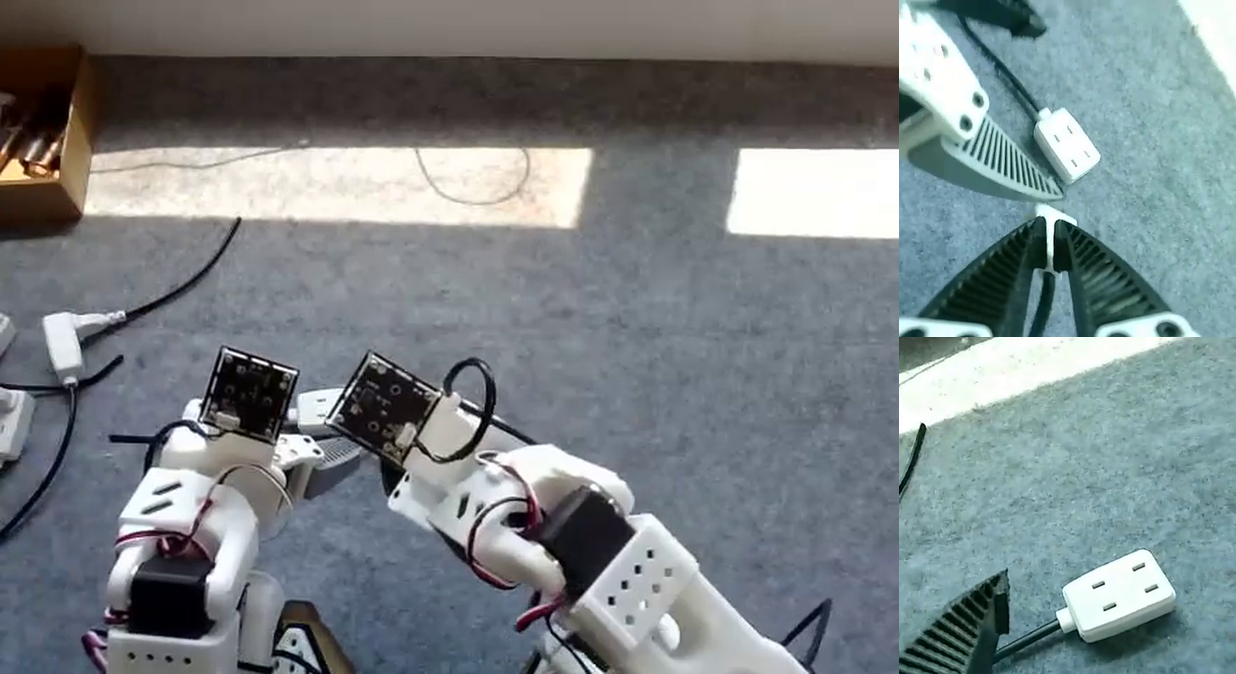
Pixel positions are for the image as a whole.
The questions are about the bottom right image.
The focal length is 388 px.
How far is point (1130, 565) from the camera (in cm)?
19.3
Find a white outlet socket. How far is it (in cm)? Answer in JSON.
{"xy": [1120, 594], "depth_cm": 18.8}
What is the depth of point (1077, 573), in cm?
21.8
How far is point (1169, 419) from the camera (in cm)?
25.1
